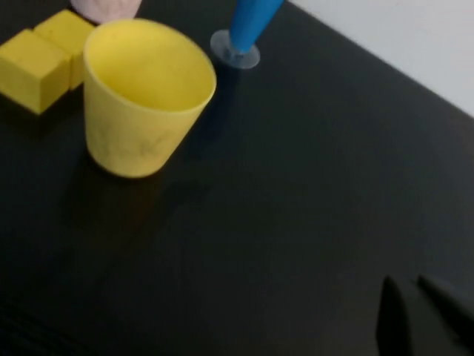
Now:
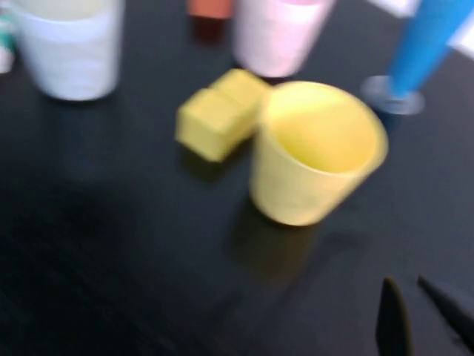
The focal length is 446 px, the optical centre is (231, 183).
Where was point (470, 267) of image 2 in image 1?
[306, 208]
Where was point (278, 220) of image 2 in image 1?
[115, 173]
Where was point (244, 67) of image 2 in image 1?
[74, 12]
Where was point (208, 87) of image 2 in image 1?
[30, 31]
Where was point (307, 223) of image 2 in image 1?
[146, 174]
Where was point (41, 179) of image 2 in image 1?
out of view
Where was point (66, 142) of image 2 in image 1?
out of view
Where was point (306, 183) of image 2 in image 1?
[136, 125]
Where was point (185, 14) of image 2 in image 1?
out of view
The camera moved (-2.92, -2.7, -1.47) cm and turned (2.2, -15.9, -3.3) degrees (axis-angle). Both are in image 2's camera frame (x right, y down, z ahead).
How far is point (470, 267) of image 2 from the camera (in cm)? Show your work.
Match in image 1: (306, 208)
Lens distortion: small
Corrected for the turn = (306, 208) rotated by (-2.2, 15.9, 3.3) degrees = (441, 237)
Disparity in y = 237 - 267 = -30 px
Pixels from centre = 237 - 183 = 54 px
Depth = (focal length * move down - pixels from centre * move ahead) / disparity = (446 * (-2.7) - 54 * (-1.47)) / (-30) = (-1204.2 - (-79.38)) / (-30) = -1124.82 / (-30) = 37.5 cm
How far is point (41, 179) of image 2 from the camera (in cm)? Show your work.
Match in image 1: out of view, so can't triangulate
Estimated depth: about 35.0 cm
